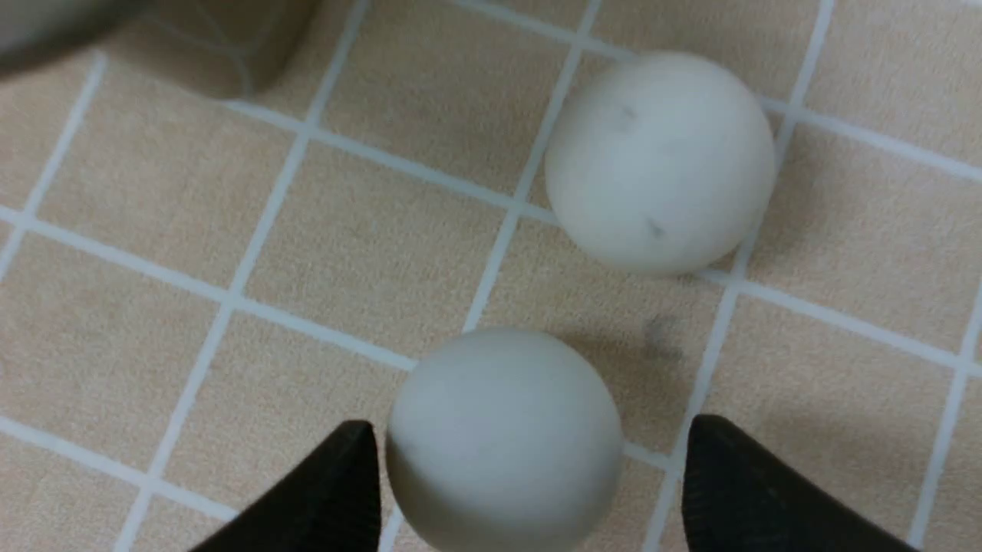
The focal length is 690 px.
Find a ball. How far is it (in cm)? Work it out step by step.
Position in the image: (506, 438)
Edges: (386, 440), (622, 440)
Apparent size = 622 - 386 = 236 px
Physical size ≈ 3.6 cm
Depth = focal length * physical size / apparent size = 690 * 3.6 / 236 = 10.5 cm
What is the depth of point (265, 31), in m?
0.12
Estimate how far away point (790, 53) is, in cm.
14.9
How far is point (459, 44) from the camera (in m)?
0.15
